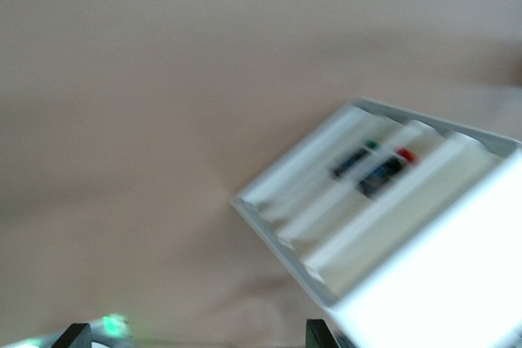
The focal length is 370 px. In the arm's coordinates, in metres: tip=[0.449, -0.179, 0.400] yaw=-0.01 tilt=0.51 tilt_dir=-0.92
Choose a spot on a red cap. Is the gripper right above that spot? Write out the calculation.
Red cap: pixel (403, 152)
Spot straight below the gripper: (120, 110)
Offset right in the image ≈ 0.346 m
Offset up in the image ≈ -0.052 m
Image right, in the arm's axes = (cos(yaw), sin(yaw)) = (cos(-0.01), sin(-0.01)) = (1.000, -0.010)
Image up, in the arm's axes = (-sin(yaw), cos(yaw)) = (0.010, 1.000)
Move = offset right * image right + offset up * image up = 0.346 * (1.000, -0.010) + (-0.052) * (0.010, 1.000) = (0.345, -0.055) m
Goal = tip + move = (0.449, -0.179) + (0.345, -0.055) = (0.794, -0.234) m
Length of the move = sqrt(0.345^2 + (-0.055)^2) = 0.349 m
Lined up (within 0.02 m)? 0.349 >= 0.02, so no
